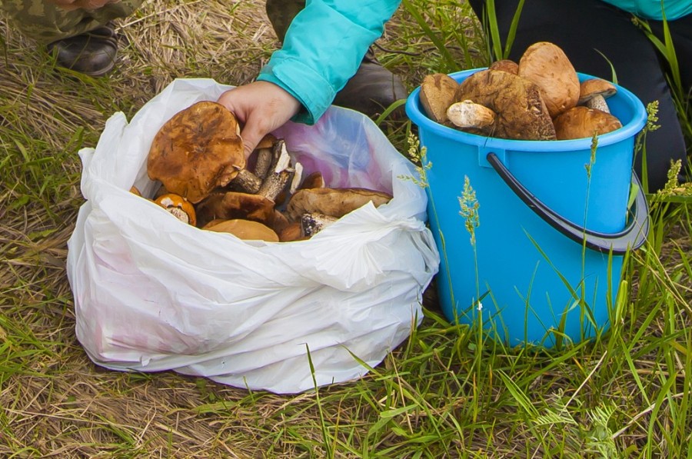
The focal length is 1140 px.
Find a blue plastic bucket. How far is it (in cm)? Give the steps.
Position in the image: (533, 225)
Edge pixels: (480, 68), (537, 343)
Size in pixels = √((537 - 480)² + (343 - 68)²) = 281 px
True size ≈ 30.2 cm
Distance from the camera = focal length × true size / size in pixels = 1140 × 30.2 / 281 = 122.5 cm
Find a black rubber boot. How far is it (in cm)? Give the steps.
Position in the image: (88, 51)
Edge pixels: (48, 51), (117, 48)
Size in pixels = √((117 - 48)² + (51 - 48)²) = 69 px
True size ≈ 9.9 cm
Distance from the camera = focal length × true size / size in pixels = 1140 × 9.9 / 69 = 163.6 cm
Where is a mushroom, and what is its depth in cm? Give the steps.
Position in the image: (332, 201)
Edge pixels: (287, 205), (390, 195)
Size in pixels = √((390 - 287)² + (205 - 195)²) = 103 px
True size ≈ 12.1 cm
Distance from the camera = focal length × true size / size in pixels = 1140 × 12.1 / 103 = 133.9 cm
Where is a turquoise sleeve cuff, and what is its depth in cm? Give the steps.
Position in the image: (300, 86)
Edge pixels: (270, 59), (326, 110)
Size in pixels = √((326 - 270)² + (110 - 59)²) = 76 px
True size ≈ 9.0 cm
Distance from the camera = focal length × true size / size in pixels = 1140 × 9.0 / 76 = 135.0 cm
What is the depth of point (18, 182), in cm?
143.1
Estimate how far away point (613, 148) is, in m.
1.186
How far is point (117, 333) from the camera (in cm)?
123.2
